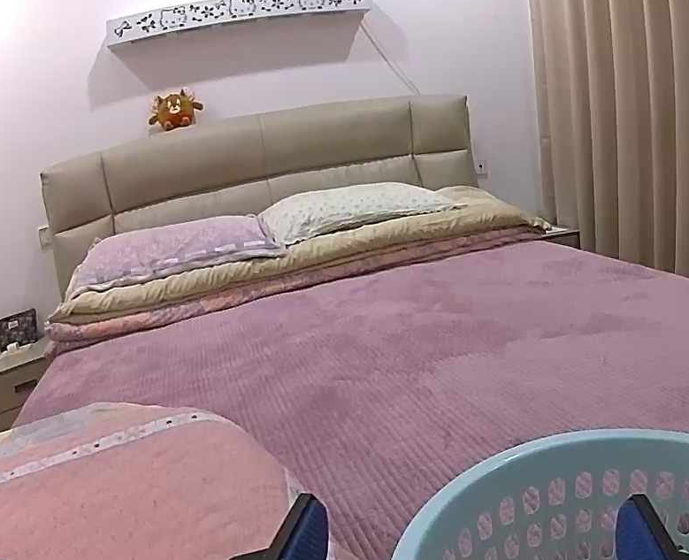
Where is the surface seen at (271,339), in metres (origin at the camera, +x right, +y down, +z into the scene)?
(-0.168, 0.131, 1.242)

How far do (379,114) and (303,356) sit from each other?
1489mm

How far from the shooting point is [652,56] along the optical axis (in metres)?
1.702

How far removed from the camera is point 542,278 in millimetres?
1383

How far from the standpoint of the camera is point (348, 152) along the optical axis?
89.36 inches

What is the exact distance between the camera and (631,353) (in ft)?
2.763

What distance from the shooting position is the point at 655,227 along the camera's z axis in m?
1.870

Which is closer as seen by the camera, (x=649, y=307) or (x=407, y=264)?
(x=649, y=307)

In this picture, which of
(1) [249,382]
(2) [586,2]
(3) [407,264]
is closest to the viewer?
(1) [249,382]

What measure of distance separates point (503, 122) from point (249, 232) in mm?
1494

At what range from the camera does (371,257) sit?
173.9 cm

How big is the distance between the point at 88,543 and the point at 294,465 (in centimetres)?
42.5

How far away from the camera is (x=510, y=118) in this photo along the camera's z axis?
101.53 inches

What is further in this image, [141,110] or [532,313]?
[141,110]

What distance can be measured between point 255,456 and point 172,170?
75.70 inches

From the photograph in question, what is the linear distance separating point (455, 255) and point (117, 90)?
1.607 meters

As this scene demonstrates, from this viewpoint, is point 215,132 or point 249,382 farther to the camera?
point 215,132

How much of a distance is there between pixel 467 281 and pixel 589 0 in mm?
1480

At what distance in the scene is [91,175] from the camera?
2.010 m

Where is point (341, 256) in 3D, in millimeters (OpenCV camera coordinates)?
(-10, -75, 1722)

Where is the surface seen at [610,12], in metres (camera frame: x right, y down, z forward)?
(0.999, -1.157, 1.870)

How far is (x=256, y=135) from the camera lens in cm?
216.8

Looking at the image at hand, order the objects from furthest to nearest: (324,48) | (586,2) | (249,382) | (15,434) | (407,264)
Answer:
(324,48), (586,2), (407,264), (249,382), (15,434)
